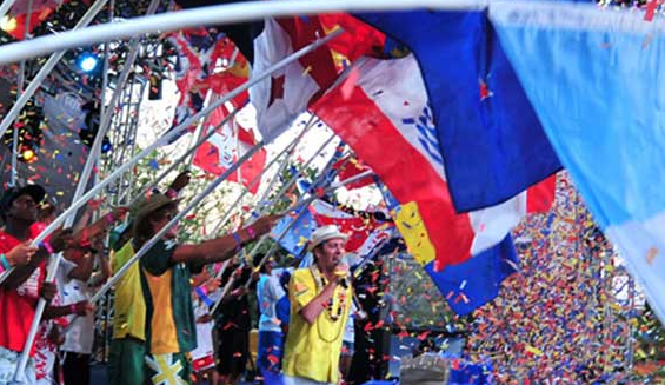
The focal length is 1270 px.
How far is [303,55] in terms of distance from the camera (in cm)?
608

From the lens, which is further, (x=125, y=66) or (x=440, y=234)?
(x=125, y=66)

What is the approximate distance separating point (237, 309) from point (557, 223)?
4882 millimetres

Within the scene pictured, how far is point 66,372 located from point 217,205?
1385 centimetres

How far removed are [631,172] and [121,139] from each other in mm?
13537

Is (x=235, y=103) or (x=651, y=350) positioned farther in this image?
(x=651, y=350)

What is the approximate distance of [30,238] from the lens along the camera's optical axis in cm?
718

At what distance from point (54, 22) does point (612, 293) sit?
771 cm

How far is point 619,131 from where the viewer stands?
334 cm

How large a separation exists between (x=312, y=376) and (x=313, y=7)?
5393mm

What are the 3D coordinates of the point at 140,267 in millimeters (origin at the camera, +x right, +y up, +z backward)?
(-1170, -460, -7895)

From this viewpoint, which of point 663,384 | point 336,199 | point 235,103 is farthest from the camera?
point 663,384

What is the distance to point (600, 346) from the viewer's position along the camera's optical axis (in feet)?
52.4

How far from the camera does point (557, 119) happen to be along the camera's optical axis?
337 cm

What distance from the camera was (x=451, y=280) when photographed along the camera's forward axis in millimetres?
9417

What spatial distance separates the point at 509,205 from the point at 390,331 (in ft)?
33.1

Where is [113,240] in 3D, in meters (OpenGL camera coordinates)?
(-1.64, -0.36, -9.70)

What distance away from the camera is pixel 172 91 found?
1939cm

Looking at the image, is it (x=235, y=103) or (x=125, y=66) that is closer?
(x=125, y=66)

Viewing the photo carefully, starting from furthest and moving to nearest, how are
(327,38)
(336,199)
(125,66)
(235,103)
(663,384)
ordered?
(663,384) > (336,199) > (235,103) > (125,66) > (327,38)

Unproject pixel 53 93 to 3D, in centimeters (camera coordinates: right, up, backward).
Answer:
(-346, 123, -1609)

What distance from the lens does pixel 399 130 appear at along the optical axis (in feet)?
18.8

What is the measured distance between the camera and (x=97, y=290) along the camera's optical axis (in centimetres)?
829
